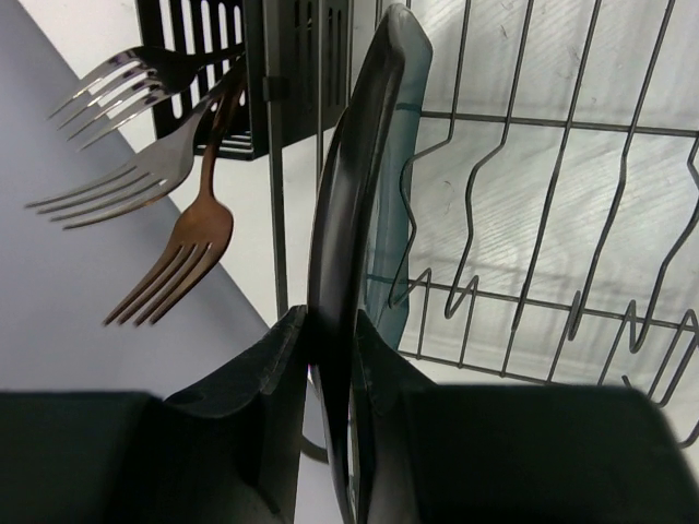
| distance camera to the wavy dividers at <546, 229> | 0.269 m |
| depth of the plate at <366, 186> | 0.099 m |
